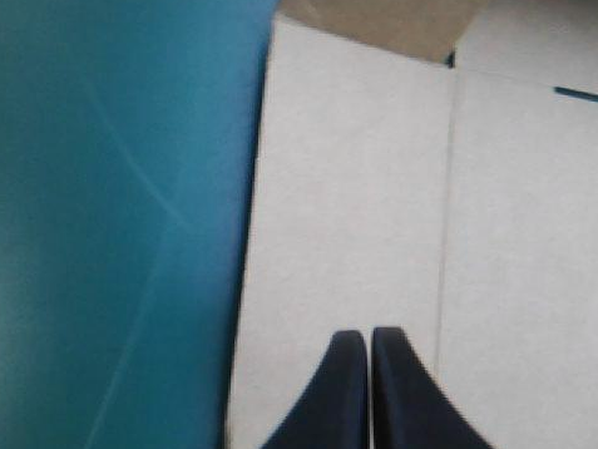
**Question:** Which way, up or down in the wrist camera picture, should the jaws move so they point straight at the teal-green cover at (x=114, y=54)?
**Answer:** Up.

**Question:** Estimate the left/right move needed to align the gripper with the teal-green cover at (x=114, y=54).
**Answer:** Left by 117 mm.

